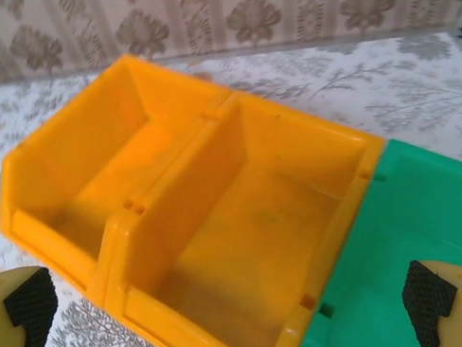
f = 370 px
> How far away along the pointing direction is the green bin at [431, 216] from the gripper fingertips?
about 143 millimetres
> Say whether the green bin at [431, 216] is left of the gripper. Write 1 for yes and 0 for no.
0
